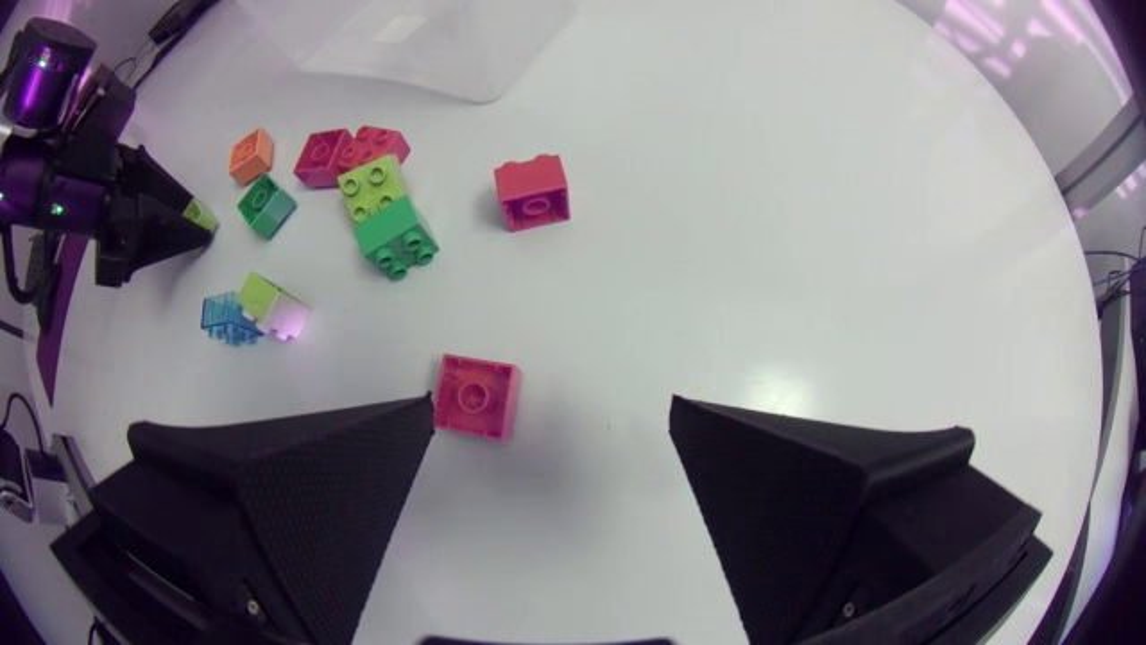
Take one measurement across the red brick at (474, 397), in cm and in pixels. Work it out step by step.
Physical span ≈ 3.2 cm
Edge pixels: (469, 433), (481, 359)
Span in pixels = √((481 - 469)² + (433 - 359)²) = 75 px
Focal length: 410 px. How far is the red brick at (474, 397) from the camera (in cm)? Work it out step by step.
Depth = focal length · physical span / span in pixels = 410 · 3.2 / 75 = 17.5 cm
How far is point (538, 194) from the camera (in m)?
0.177
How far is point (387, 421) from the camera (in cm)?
7.9
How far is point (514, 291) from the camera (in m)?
0.195
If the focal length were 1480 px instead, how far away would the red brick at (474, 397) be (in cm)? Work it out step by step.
Depth = focal length · physical span / span in pixels = 1480 · 3.2 / 75 = 63.1 cm
